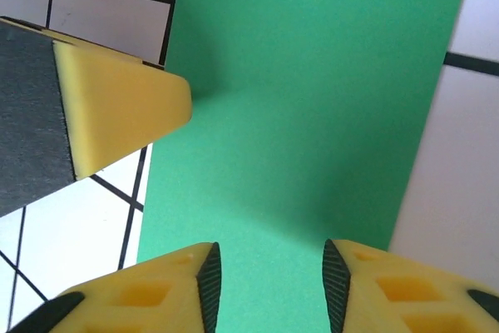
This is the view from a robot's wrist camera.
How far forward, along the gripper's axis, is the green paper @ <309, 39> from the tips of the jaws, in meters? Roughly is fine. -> ~0.05 meters.
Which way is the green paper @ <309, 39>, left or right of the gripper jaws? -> Right.
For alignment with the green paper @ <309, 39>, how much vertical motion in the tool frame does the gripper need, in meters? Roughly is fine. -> Up by 0.05 meters.
